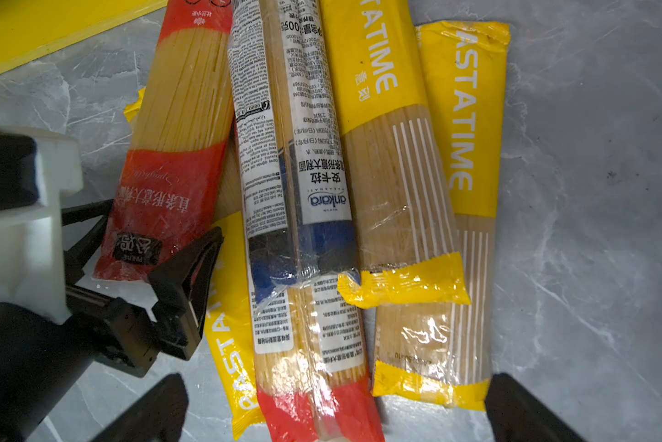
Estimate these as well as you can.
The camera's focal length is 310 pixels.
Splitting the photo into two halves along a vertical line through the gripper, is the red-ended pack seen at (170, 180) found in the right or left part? left
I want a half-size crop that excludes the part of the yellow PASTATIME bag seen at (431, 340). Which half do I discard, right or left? right
